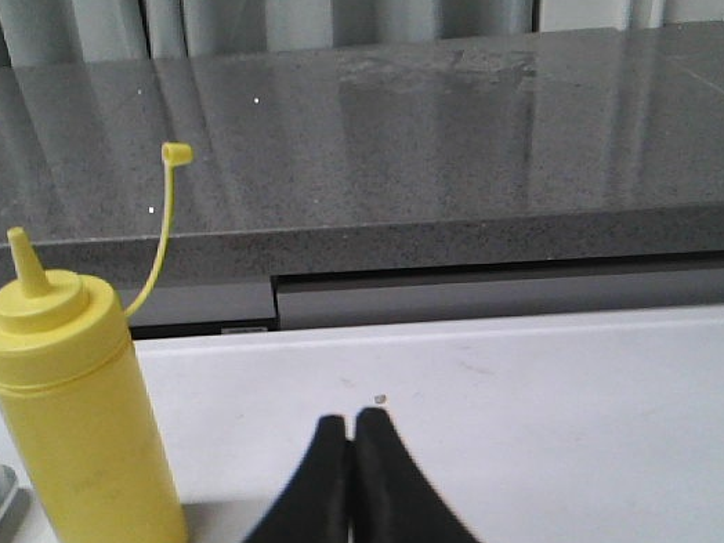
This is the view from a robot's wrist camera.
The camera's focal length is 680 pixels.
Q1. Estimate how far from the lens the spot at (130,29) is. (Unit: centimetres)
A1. 103.3 centimetres

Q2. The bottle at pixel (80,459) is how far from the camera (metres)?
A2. 0.302 metres

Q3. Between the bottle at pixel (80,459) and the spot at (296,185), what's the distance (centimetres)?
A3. 33.2 centimetres

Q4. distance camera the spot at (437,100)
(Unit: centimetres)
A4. 78.0 centimetres

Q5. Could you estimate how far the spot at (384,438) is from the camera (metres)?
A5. 0.101 metres

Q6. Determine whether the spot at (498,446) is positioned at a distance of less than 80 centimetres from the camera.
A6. yes

